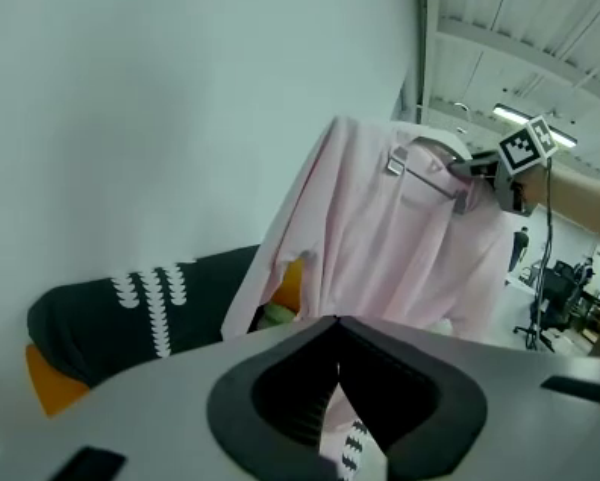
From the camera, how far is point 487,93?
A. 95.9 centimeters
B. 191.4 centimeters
B.
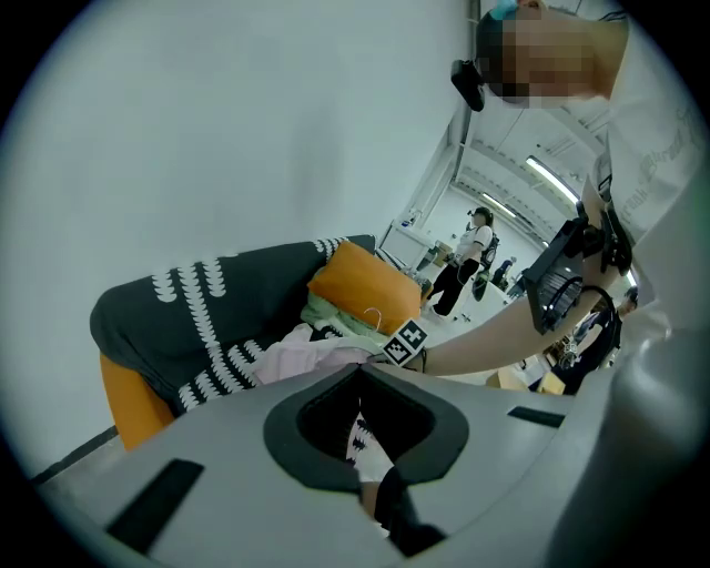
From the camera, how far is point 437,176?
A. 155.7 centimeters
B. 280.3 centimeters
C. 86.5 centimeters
B.
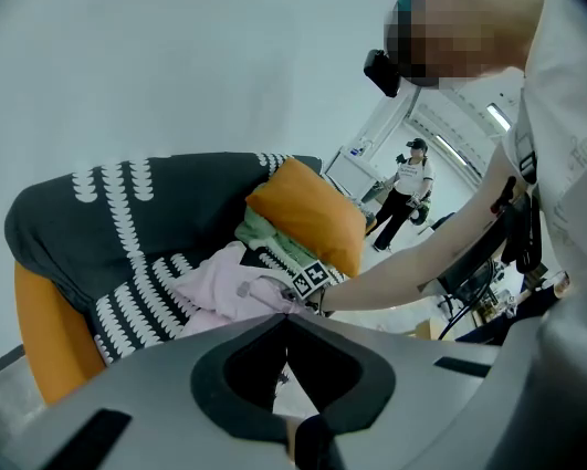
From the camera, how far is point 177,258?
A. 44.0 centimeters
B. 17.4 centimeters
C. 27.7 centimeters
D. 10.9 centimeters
A.
